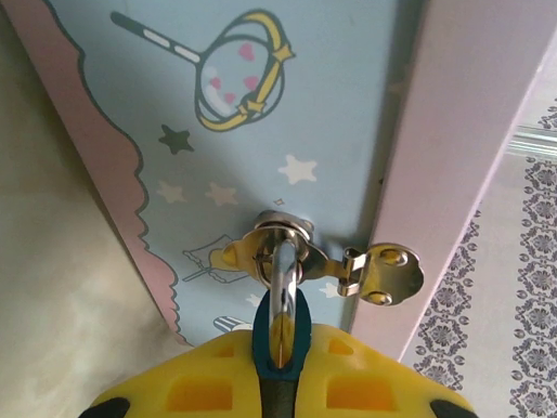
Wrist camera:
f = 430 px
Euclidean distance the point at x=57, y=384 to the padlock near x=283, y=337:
6 cm.
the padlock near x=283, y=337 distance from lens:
8 cm.
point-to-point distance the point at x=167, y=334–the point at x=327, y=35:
14 cm.
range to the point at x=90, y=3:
6 cm.
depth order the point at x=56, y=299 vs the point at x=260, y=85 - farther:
The point at x=56, y=299.
